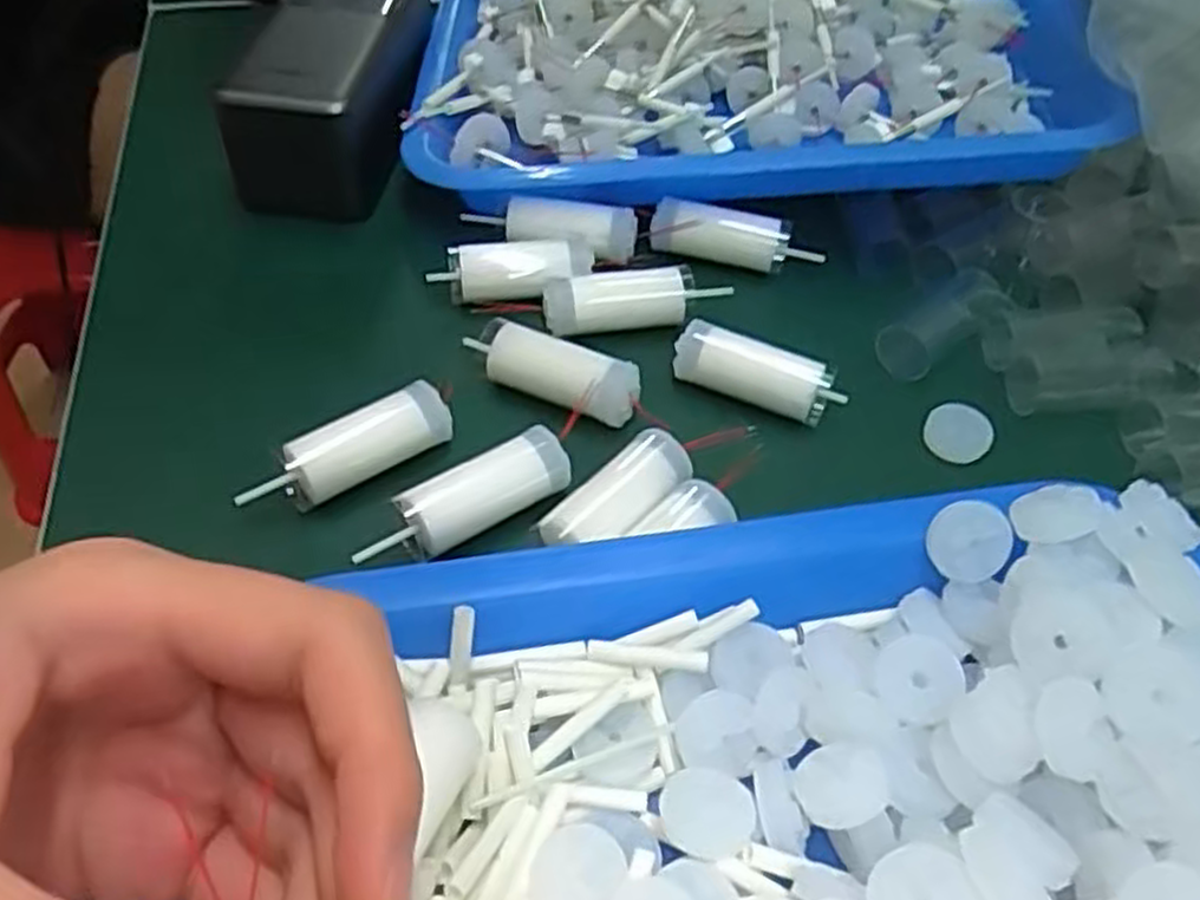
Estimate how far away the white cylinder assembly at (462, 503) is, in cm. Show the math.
Endpoints: (351, 561), (566, 451)
Actual size ≈ 7.0 cm
Apparent size = √((566 − 351)² + (561 − 451)²) = 242 px
Focal length ≈ 920 px
Distance from the camera = focal length × actual size / apparent size = 920 × 7.0 / 242 = 26.6 cm
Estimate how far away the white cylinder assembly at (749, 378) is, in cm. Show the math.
Endpoints: (674, 343), (846, 404)
Actual size ≈ 6.1 cm
Apparent size = √((846 − 674)² + (404 − 343)²) = 182 px
Distance from the camera = focal length × actual size / apparent size = 920 × 6.1 / 182 = 30.8 cm
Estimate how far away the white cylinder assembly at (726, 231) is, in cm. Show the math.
Endpoints: (650, 222), (826, 257)
Actual size ≈ 6.9 cm
Apparent size = √((826 − 650)² + (257 − 222)²) = 179 px
Distance from the camera = focal length × actual size / apparent size = 920 × 6.9 / 179 = 35.5 cm
